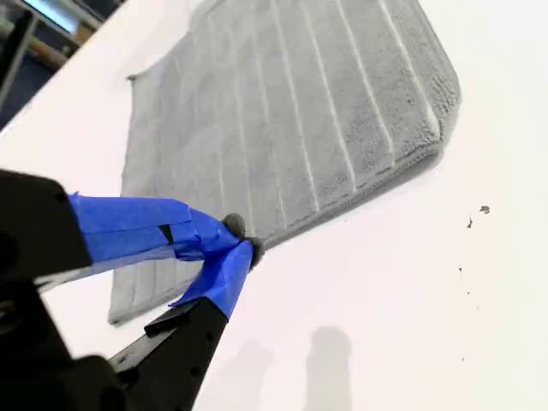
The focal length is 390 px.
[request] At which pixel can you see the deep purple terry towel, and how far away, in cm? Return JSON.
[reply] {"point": null, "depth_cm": null}
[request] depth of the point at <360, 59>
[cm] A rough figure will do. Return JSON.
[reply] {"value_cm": 24}
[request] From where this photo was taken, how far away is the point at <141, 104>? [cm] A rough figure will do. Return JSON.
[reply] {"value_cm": 44}
